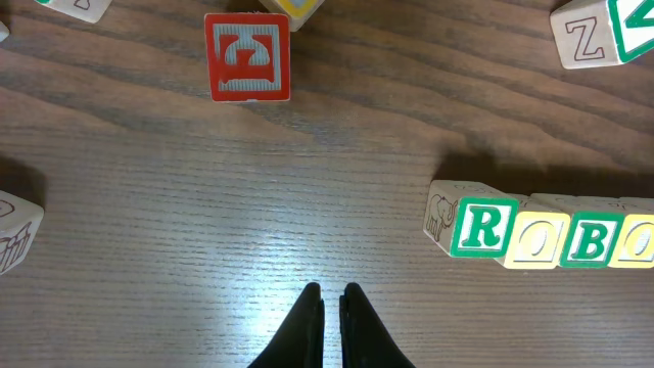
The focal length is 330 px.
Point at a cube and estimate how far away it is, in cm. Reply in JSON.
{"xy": [603, 30], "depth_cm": 14.0}
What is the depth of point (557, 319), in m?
0.216
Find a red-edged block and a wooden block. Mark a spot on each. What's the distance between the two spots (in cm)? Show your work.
Red-edged block: pixel (248, 37), depth ≈ 11.6 cm
Wooden block: pixel (471, 211), depth ≈ 14.9 cm
Difference across the image ≈ 11.2 cm
Depth difference = 14.9 - 11.6 = 3.3 cm
Distance = √(difference across the image² + depth difference²) = √(11.2² + 3.3²) = 11.7 cm
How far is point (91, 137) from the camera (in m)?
0.144
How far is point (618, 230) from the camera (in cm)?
16.5
